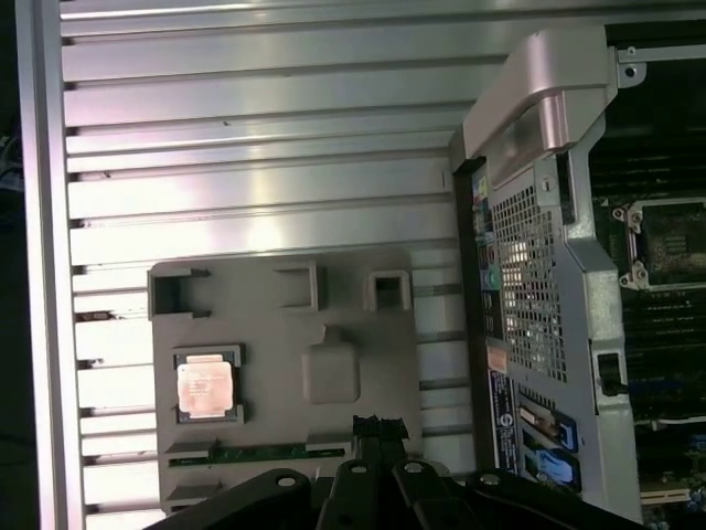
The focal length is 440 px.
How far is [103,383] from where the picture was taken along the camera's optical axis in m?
0.36

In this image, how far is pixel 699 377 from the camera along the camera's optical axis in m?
0.36

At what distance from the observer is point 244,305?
361 millimetres

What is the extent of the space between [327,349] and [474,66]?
29.3 centimetres

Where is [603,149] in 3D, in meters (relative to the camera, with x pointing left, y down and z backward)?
(-0.209, -0.101, -0.360)

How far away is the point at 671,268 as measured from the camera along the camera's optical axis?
1.169ft

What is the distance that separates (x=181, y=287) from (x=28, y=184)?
0.16 metres

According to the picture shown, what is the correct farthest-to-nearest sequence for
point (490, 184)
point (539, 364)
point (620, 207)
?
point (620, 207)
point (490, 184)
point (539, 364)

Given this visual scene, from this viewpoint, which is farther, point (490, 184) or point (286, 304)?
point (286, 304)

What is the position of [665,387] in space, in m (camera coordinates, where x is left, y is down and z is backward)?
(-0.247, 0.092, -0.340)

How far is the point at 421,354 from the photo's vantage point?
1.212 feet

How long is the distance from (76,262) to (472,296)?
0.33 meters

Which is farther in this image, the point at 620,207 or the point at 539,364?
the point at 620,207

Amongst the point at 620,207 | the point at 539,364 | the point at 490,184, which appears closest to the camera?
the point at 539,364

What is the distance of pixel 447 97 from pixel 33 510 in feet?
4.74

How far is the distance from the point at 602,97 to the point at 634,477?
0.18m

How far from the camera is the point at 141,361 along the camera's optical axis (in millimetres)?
364

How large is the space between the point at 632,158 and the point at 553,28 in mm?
135

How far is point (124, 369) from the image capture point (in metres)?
0.36

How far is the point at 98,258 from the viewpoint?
0.37m

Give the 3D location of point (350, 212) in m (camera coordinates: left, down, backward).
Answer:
(0.002, -0.049, -0.373)

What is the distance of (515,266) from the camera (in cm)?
28.4
